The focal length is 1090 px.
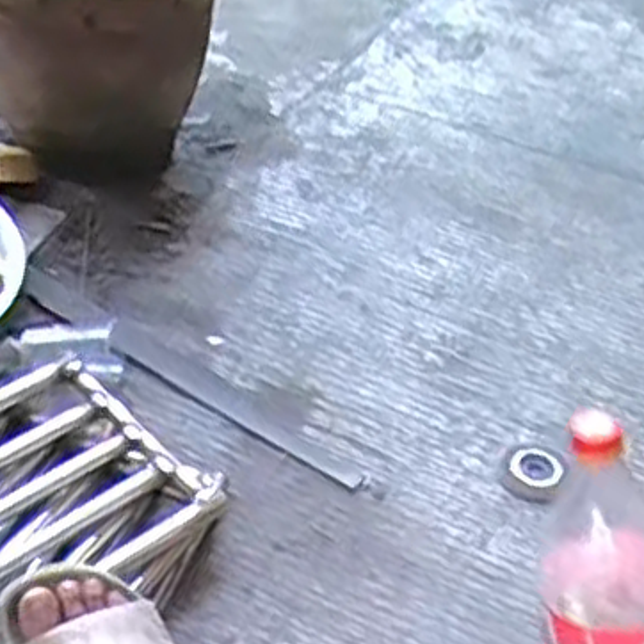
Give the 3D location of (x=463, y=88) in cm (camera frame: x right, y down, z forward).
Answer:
(21.6, -35.5, 167.9)

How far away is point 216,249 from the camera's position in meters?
1.333

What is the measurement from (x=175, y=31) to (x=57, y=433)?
0.507m

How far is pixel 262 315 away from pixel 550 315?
33.6 centimetres

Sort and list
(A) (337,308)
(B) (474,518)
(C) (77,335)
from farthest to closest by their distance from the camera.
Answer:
(A) (337,308) → (C) (77,335) → (B) (474,518)

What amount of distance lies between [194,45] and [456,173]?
1.311 ft

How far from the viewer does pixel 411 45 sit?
175.2 centimetres

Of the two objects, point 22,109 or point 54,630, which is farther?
point 22,109

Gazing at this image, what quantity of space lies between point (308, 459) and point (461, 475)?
155 mm

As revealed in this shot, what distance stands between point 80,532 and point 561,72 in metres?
1.097

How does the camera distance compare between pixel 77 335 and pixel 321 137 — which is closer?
pixel 77 335

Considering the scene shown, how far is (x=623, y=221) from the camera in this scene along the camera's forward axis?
1.411m

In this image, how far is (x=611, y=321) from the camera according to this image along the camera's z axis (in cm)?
127.1

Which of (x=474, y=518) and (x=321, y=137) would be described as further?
(x=321, y=137)

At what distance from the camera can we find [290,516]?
3.398ft

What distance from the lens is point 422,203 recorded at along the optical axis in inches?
56.43

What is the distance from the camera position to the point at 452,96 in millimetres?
1661

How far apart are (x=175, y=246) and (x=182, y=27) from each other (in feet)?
0.828

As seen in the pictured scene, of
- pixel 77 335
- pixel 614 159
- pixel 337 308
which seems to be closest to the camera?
pixel 77 335

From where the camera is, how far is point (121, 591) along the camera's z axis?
85.7 cm

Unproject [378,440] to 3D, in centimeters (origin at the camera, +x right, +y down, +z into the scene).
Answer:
(5.8, 12.3, 111.8)

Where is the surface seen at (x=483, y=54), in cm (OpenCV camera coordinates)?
(25.6, -42.3, 175.1)

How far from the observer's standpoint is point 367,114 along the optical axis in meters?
1.603
